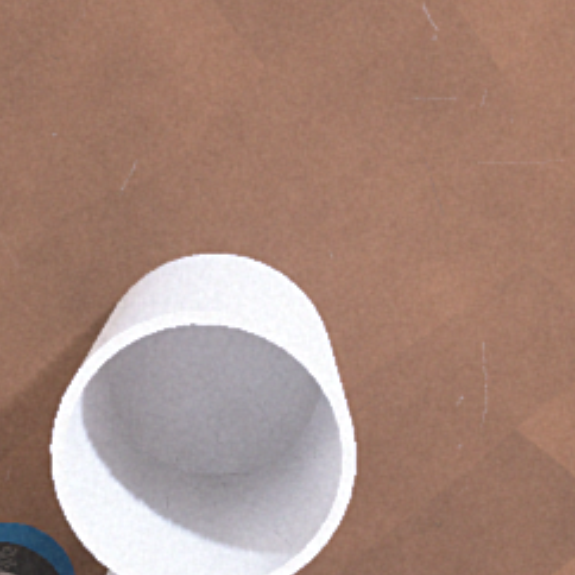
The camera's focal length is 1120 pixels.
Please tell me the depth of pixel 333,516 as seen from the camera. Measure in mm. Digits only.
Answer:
269
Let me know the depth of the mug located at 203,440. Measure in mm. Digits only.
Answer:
347
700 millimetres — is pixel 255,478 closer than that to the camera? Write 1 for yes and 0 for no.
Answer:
1
